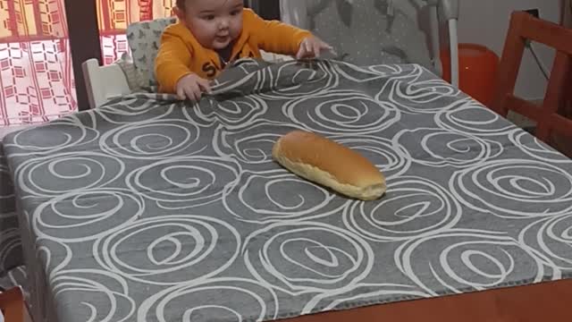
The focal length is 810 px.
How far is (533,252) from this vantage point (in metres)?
1.05

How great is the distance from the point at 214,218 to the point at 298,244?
0.14 metres

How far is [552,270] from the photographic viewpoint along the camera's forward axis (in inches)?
39.6

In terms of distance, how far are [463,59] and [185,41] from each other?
1012 mm

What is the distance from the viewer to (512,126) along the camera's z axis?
145 centimetres

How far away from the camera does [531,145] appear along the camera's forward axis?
53.9 inches

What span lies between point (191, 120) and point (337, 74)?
349mm

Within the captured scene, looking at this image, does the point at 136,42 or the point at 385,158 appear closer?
the point at 385,158

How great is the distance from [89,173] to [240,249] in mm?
363

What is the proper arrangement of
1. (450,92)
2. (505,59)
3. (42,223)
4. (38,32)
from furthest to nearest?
(38,32)
(505,59)
(450,92)
(42,223)

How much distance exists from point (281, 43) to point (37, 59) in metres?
1.11

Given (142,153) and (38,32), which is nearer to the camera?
(142,153)

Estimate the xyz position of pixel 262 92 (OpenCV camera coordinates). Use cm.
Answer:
(-5, -14, 162)

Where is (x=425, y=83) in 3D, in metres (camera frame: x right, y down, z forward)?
(0.29, -0.16, 1.66)

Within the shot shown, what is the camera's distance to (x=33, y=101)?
103 inches

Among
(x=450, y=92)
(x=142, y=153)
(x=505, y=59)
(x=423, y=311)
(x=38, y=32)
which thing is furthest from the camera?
(x=38, y=32)

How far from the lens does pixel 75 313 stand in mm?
928

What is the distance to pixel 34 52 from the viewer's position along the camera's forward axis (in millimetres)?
2549

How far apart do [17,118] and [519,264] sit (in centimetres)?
202

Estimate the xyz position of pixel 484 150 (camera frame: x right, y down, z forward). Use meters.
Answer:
(0.33, -0.02, 1.35)

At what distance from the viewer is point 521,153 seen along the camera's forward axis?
1340 millimetres

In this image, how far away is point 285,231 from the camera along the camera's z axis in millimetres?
1104

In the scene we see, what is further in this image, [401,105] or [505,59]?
[505,59]
